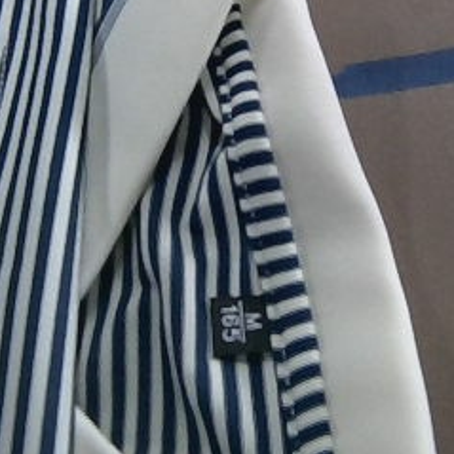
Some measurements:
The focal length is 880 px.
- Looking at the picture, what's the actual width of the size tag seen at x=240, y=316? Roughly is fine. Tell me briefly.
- Just about 12 mm.
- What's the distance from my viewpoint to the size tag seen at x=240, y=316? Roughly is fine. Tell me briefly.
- The camera is 202 mm from the size tag seen at x=240, y=316.
